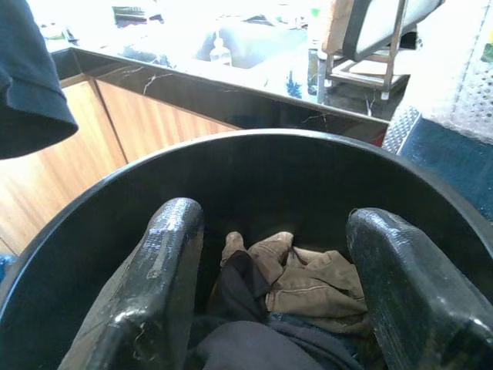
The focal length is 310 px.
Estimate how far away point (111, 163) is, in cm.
139.0
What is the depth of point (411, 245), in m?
0.07
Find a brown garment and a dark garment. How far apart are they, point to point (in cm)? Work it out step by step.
Brown garment: at (316, 285), depth ≈ 32.5 cm
Dark garment: at (240, 289), depth ≈ 31.1 cm
Difference across the image ≈ 7.9 cm
Depth difference = 32.5 − 31.1 = 1.4 cm
Total distance = √(difference across the image² + depth difference²) = √(7.9² + 1.4²) = 8.0 cm
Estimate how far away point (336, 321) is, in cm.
30.2
